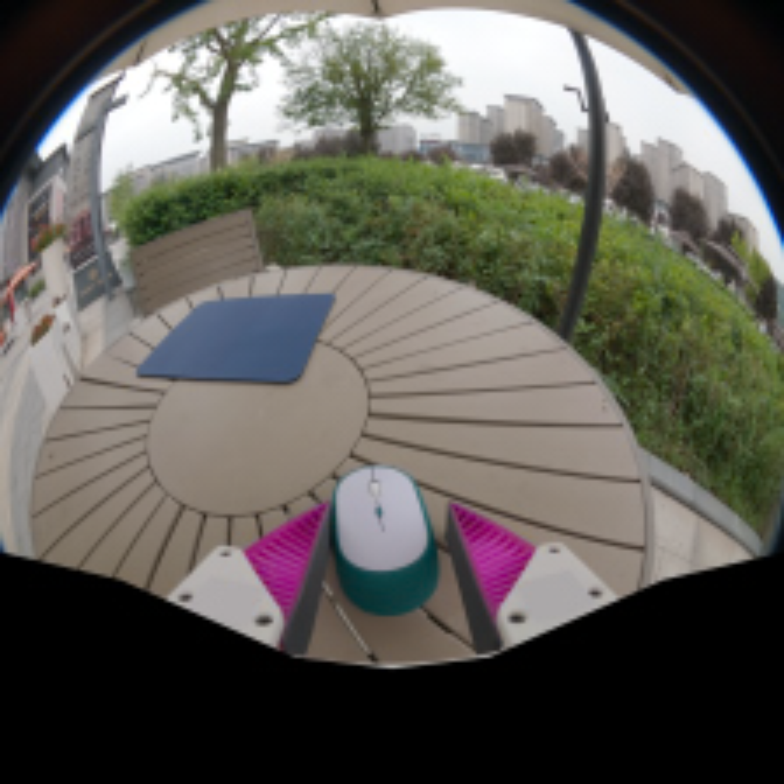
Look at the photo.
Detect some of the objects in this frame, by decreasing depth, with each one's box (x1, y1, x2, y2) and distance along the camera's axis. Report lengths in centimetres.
brown wooden chair: [130, 210, 262, 315]; 75.0 cm
dark blue mouse pad: [136, 294, 336, 385]; 36.0 cm

